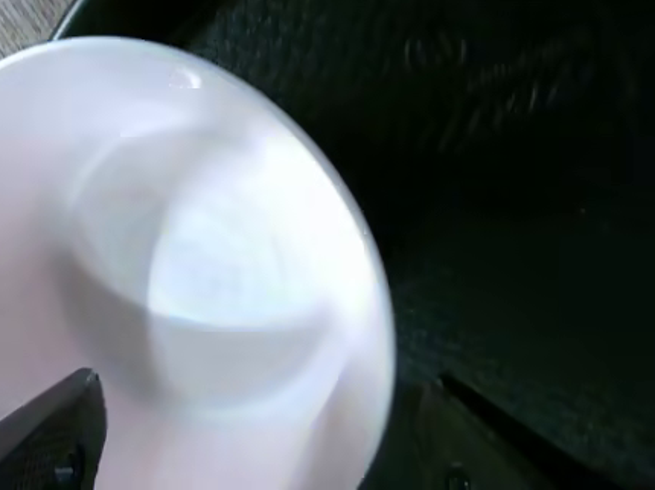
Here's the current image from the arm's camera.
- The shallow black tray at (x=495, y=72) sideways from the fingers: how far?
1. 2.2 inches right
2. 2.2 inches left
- 1
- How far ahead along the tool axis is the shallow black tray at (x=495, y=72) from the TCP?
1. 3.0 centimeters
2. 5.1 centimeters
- 2
